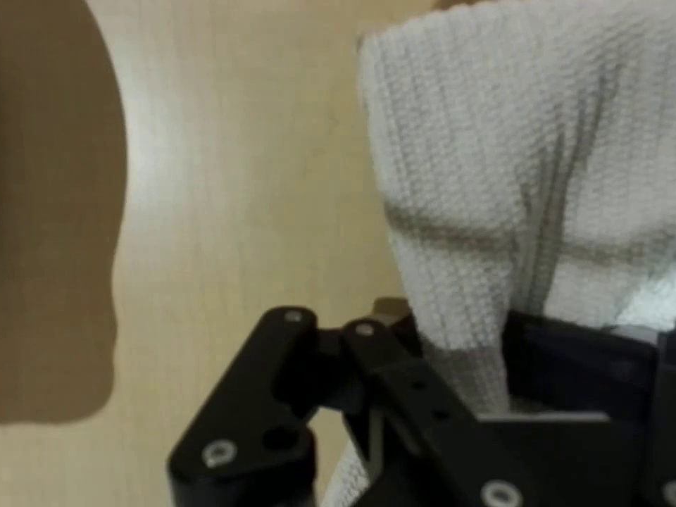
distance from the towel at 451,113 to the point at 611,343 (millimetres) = 67
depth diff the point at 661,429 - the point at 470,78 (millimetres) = -48
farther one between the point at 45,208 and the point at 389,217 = point at 45,208
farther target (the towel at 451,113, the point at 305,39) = point at 305,39
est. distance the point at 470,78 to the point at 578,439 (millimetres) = 85
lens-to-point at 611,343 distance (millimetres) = 116
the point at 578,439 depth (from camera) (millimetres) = 87
